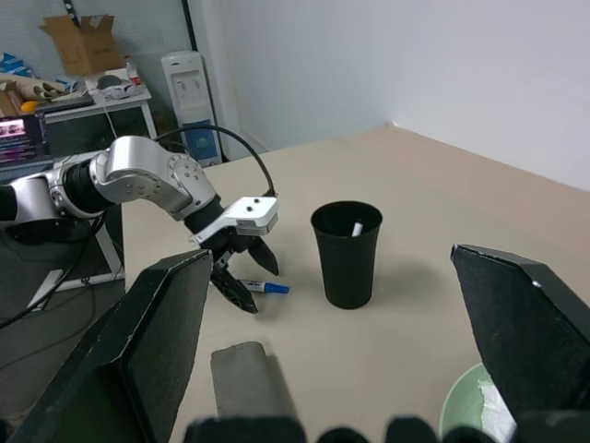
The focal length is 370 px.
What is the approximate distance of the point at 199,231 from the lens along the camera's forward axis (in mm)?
430

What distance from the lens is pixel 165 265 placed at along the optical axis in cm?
8.1

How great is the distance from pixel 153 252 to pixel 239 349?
0.912 feet

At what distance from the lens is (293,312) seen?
44.3 cm

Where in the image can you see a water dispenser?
(191, 88)

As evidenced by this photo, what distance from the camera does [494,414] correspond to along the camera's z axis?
0.974 ft

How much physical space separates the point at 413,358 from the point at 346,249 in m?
0.130

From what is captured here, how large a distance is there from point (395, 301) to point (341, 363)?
110 mm

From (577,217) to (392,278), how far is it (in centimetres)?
32.6

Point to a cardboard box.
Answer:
(78, 41)

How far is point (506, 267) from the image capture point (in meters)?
0.078

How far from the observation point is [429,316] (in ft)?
1.357

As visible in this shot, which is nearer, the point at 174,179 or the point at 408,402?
the point at 408,402

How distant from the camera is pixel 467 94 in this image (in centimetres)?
76.6

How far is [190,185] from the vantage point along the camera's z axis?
0.413 meters

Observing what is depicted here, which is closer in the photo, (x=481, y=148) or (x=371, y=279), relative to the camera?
(x=371, y=279)

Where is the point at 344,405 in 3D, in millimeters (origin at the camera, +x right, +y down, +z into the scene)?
(50, 169, 336)

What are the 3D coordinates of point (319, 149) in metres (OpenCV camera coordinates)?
(0.073, -0.186, 0.909)

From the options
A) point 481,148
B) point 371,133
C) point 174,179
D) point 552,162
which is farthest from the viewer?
point 371,133
